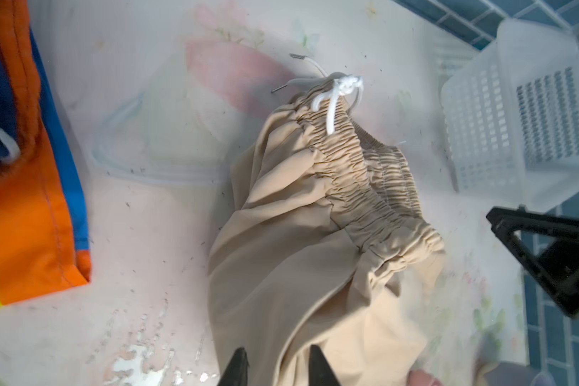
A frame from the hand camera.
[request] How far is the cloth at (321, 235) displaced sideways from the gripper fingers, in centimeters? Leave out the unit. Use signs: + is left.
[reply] -3.8
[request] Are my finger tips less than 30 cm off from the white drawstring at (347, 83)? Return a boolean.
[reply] True
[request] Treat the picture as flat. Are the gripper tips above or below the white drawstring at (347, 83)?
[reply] Below
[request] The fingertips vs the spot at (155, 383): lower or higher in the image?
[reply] Higher
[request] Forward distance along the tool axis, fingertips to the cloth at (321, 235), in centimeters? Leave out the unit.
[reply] 10.5
